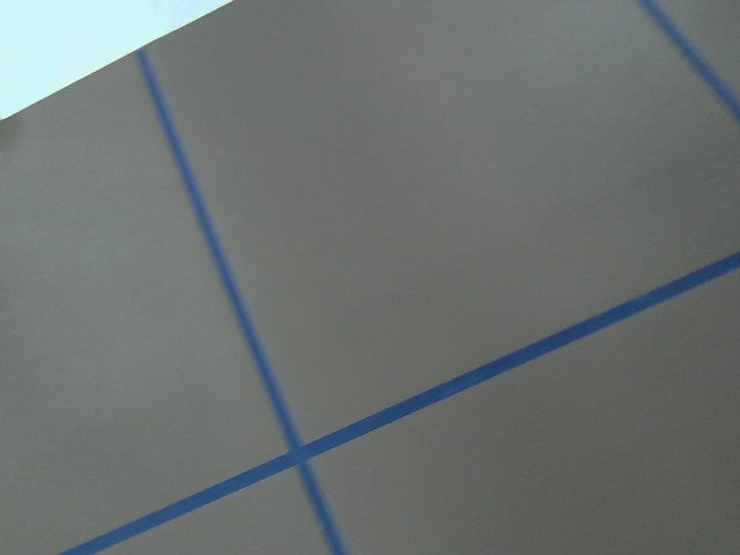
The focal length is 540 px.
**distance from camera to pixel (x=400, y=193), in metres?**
The camera is 0.408 metres from pixel (x=400, y=193).

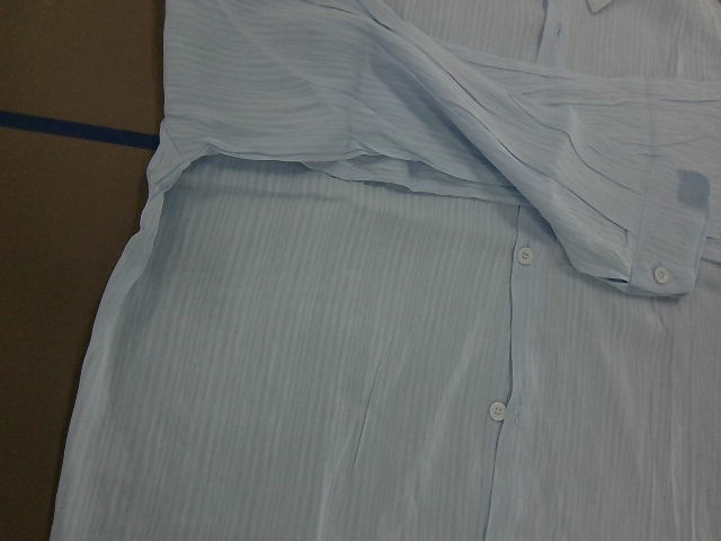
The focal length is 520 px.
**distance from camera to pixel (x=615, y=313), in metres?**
The camera is 0.385 metres from pixel (x=615, y=313).

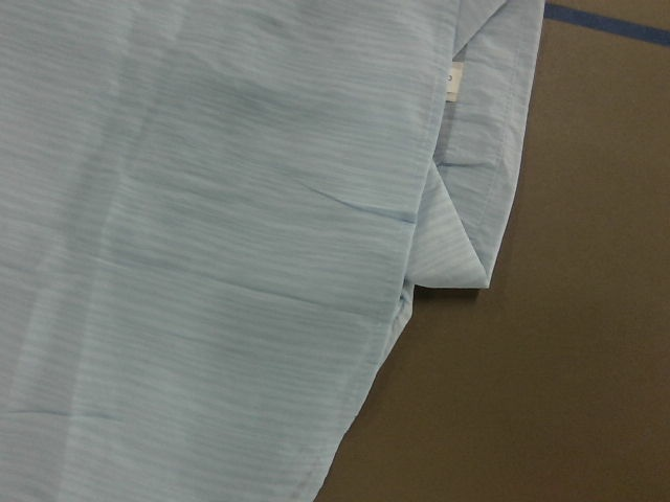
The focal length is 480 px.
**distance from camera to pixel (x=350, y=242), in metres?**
The camera is 0.253 metres from pixel (x=350, y=242).

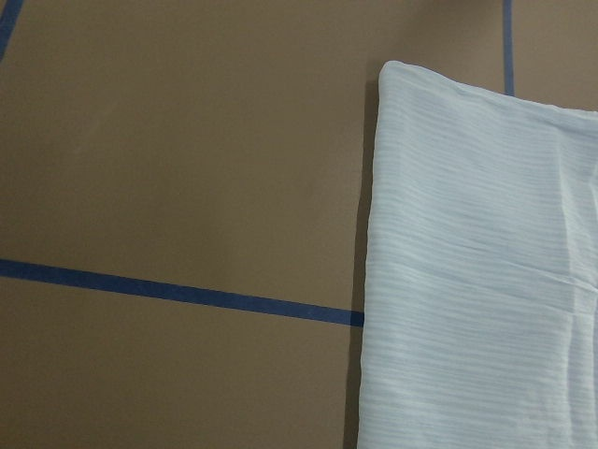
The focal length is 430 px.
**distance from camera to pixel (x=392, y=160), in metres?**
The camera is 0.336 metres from pixel (x=392, y=160).

